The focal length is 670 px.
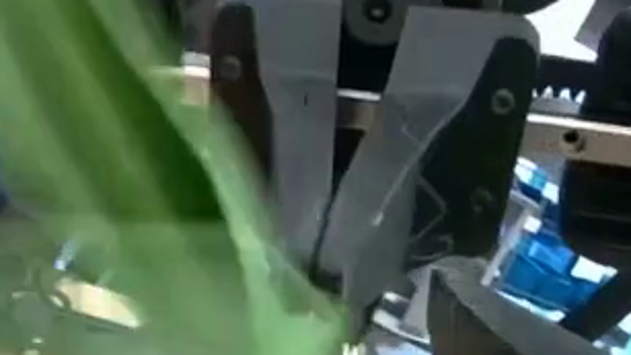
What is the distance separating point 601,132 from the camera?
0.17 meters

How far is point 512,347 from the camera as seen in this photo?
7.6 centimetres

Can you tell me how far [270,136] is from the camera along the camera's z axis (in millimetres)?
133

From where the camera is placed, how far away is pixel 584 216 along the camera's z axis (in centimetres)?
18.3

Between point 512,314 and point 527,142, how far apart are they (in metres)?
0.09

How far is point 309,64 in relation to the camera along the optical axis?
5.83 inches

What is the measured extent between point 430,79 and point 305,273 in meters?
0.06

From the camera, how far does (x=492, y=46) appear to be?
0.15 metres

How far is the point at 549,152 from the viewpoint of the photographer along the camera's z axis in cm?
16.9

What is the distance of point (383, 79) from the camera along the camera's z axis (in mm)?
172

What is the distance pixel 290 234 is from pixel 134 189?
31 millimetres

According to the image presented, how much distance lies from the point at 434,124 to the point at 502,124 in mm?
23

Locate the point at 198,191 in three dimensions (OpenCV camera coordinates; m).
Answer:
(-0.016, 0.002, 0.092)

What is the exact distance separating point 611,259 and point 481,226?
40 mm

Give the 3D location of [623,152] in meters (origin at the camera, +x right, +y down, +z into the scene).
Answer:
(0.076, -0.006, 0.166)

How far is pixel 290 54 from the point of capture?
0.488 ft

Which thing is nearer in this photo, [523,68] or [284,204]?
[284,204]

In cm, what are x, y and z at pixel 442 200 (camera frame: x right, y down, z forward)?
(3.0, 0.5, 16.2)

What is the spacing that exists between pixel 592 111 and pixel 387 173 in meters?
0.07
